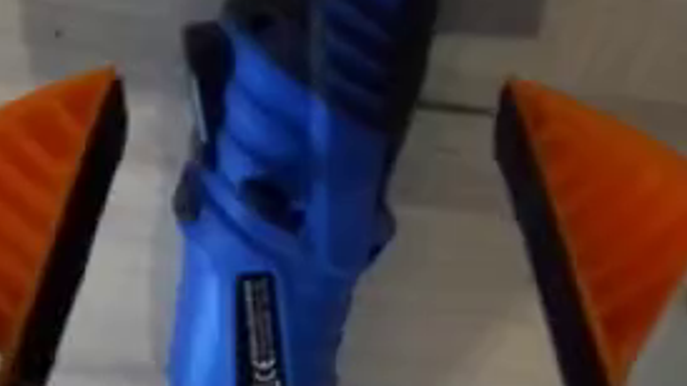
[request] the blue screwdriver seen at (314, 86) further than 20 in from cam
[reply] No.
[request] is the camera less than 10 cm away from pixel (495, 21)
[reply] No.
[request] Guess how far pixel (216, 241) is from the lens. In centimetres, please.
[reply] 22 cm.
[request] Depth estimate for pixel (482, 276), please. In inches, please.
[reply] 11 in.
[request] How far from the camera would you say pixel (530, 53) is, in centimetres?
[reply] 24 cm.
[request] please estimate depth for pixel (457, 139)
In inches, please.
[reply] 10 in.
